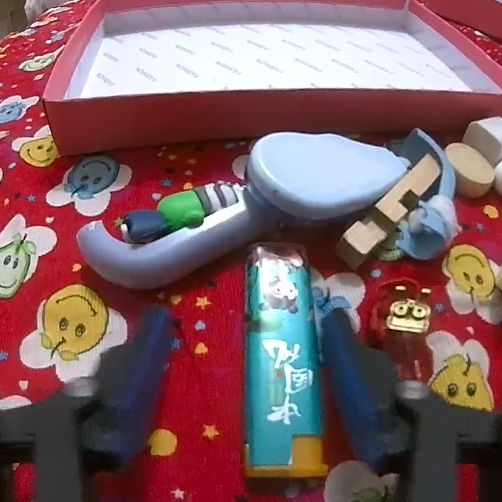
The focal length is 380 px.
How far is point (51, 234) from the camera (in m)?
0.147
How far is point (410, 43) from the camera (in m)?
0.289
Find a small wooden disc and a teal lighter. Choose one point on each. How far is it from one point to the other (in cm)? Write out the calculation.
Small wooden disc: pixel (474, 173), depth ≈ 16.4 cm
Teal lighter: pixel (281, 333), depth ≈ 11.3 cm
Gap in the image plane ≈ 11.9 cm
Depth gap = 16.4 - 11.3 = 5.1 cm
Total distance = √(gap in the image plane² + depth gap²) = √(11.9² + 5.1²) = 12.9 cm
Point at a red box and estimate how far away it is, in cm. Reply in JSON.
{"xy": [164, 118], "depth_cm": 16.6}
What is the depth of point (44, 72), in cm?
23.8
